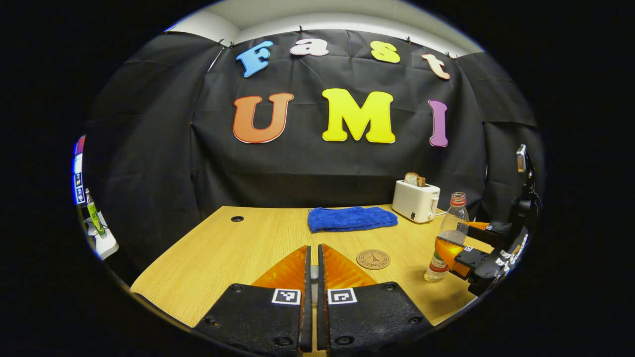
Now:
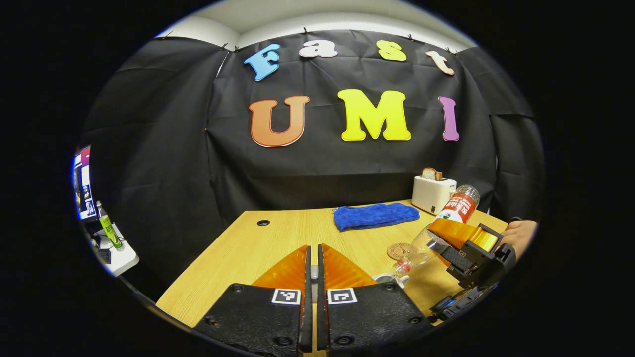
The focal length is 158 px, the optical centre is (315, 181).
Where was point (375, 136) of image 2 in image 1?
[357, 137]
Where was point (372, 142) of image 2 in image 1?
[354, 143]
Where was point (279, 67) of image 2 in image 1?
[268, 64]
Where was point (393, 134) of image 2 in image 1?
[377, 136]
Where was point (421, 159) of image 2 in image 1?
[404, 164]
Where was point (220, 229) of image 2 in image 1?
[198, 223]
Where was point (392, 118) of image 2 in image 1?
[377, 119]
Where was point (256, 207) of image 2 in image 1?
[233, 203]
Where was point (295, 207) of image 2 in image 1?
[271, 205]
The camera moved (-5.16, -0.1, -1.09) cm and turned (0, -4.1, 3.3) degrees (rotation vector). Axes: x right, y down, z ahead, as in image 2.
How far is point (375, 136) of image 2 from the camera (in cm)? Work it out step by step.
In image 1: (357, 137)
Lens distortion: too large to triangulate
Estimated depth ≈ 65.2 cm
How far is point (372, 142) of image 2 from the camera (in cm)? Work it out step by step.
In image 1: (354, 143)
Lens distortion: too large to triangulate
Estimated depth ≈ 66.0 cm
